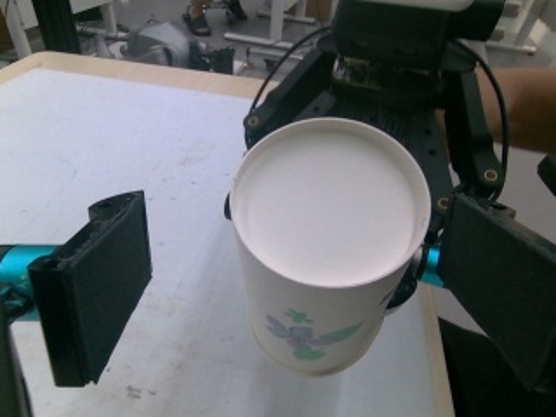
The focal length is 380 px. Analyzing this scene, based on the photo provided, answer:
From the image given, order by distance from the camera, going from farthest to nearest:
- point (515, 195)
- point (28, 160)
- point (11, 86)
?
point (515, 195) → point (11, 86) → point (28, 160)

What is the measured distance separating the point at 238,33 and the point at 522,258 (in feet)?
9.572

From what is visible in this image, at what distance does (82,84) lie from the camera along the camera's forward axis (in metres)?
0.489

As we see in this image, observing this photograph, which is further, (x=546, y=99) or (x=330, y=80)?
(x=546, y=99)

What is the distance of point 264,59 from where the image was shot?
2312 mm

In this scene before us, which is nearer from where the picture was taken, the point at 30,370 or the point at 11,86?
the point at 30,370

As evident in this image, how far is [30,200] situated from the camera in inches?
12.03

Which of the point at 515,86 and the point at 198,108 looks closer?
the point at 515,86

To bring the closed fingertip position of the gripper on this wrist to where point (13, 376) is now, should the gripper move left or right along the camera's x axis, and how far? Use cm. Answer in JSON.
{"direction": "left", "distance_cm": 3.9}

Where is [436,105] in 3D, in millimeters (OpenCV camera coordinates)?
(71, -46, 172)

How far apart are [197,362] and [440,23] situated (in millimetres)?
204

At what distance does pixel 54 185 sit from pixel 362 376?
29.3 centimetres

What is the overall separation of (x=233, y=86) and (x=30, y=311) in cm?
50.1

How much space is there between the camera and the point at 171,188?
33.7 cm

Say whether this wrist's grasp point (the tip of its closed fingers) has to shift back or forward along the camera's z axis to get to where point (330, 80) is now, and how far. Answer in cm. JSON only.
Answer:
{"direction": "forward", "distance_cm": 6.3}

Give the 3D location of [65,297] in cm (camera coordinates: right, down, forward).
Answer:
(-3.8, 1.6, 6.5)

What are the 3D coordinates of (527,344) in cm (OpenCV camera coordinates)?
(4.6, 2.5, 7.2)

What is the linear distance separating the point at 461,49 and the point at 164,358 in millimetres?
221

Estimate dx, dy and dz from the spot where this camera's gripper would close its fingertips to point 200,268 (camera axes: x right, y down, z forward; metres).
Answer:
(-0.060, 0.036, 0.156)

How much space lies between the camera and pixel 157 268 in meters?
0.266

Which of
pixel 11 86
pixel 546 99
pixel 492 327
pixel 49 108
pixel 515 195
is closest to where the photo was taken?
pixel 492 327

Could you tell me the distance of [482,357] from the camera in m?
0.333

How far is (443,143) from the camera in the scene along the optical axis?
163 millimetres

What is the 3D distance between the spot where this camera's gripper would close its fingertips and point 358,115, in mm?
86

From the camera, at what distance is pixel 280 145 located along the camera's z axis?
4.01 inches

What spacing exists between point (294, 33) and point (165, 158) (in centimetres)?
273.0

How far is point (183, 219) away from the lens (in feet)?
1.006
